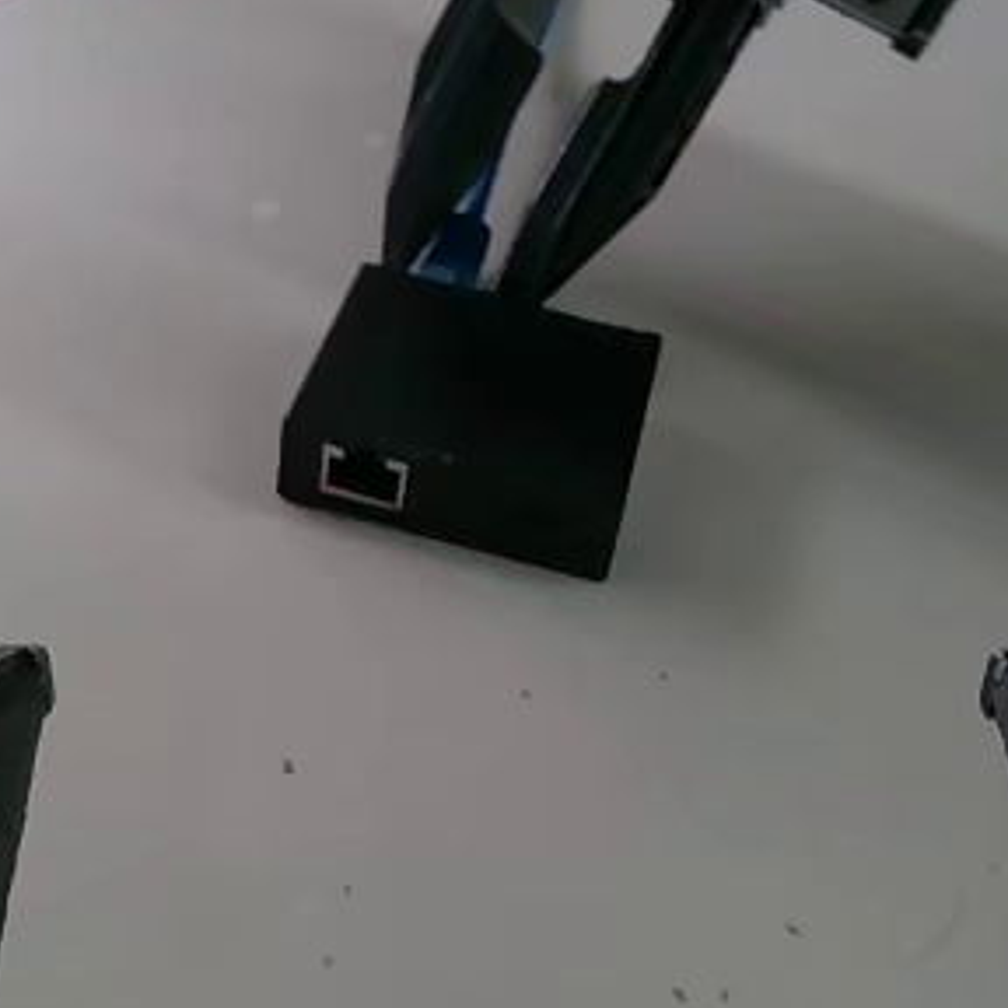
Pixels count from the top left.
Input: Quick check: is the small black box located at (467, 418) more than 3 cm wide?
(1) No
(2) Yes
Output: 2
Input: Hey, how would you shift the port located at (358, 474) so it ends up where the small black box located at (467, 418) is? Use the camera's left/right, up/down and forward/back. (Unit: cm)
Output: right: 1.8 cm, up: 1.0 cm, forward: 0.2 cm
